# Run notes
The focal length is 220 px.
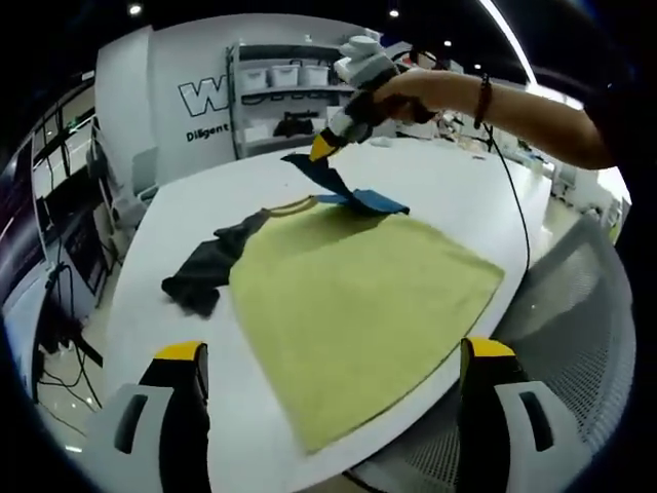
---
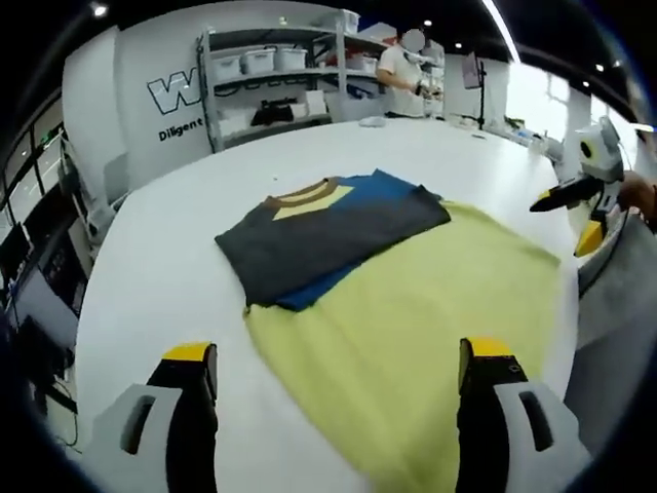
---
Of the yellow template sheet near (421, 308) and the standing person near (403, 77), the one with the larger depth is the standing person.
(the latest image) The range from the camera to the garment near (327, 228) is 280 millimetres.
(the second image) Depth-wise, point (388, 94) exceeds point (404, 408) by 1292 millimetres.
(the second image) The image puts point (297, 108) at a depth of 1997 millimetres.
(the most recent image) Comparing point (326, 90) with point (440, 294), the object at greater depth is point (326, 90).
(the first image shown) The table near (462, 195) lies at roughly 547 millimetres from the camera.
